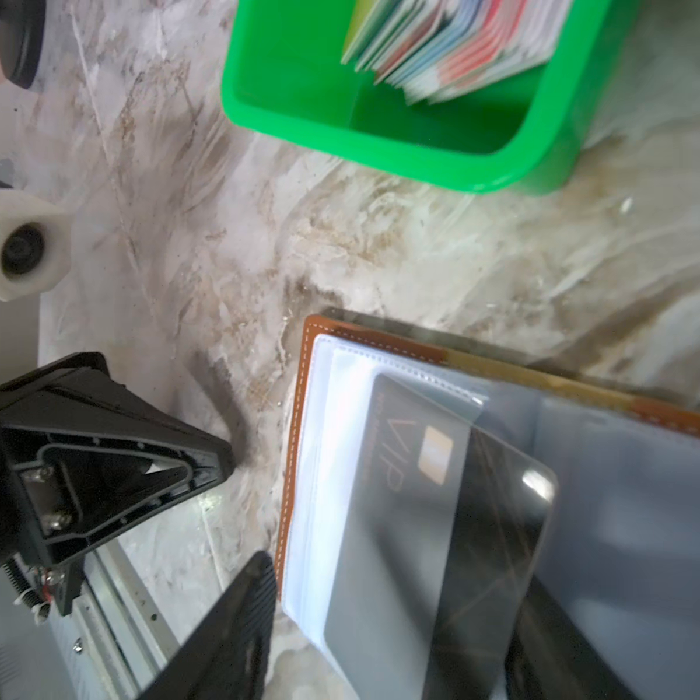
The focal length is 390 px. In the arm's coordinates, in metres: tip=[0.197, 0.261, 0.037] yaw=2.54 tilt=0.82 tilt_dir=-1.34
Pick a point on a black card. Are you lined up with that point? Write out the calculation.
Black card: pixel (438, 515)
Where the gripper would land if lowered vertically: (398, 565)
Offset right in the image ≈ 0.013 m
Offset up in the image ≈ 0.015 m
Image right, in the arm's axes = (cos(yaw), sin(yaw)) = (cos(2.54), sin(2.54)) = (-0.824, 0.566)
Image up, in the arm's axes = (-sin(yaw), cos(yaw)) = (-0.566, -0.824)
Move = offset right · image right + offset up · image up = 0.013 · (-0.824, 0.566) + 0.015 · (-0.566, -0.824) = (-0.019, -0.005) m
Target = tip + move = (0.197, 0.261) + (-0.019, -0.005) = (0.178, 0.256) m
Length of the move = √((-0.019)² + (-0.005)²) = 0.01965 m
Lined up (within 0.02 m)? 0.01965 < 0.02, so yes
